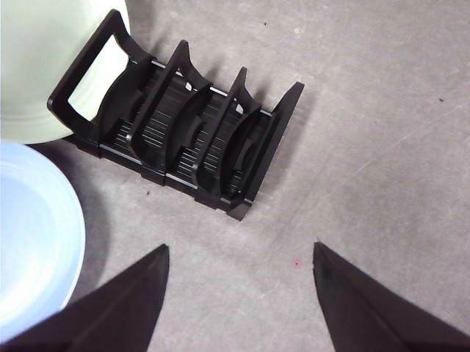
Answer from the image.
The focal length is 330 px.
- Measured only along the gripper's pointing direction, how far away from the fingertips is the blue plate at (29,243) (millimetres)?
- 149 millimetres.
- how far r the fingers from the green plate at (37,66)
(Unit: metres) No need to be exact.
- 0.29 metres.
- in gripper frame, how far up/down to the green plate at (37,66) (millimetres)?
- Up by 55 millimetres.
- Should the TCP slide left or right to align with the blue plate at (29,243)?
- Left.
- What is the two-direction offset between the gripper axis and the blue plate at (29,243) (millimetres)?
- Left by 188 millimetres; down by 91 millimetres.
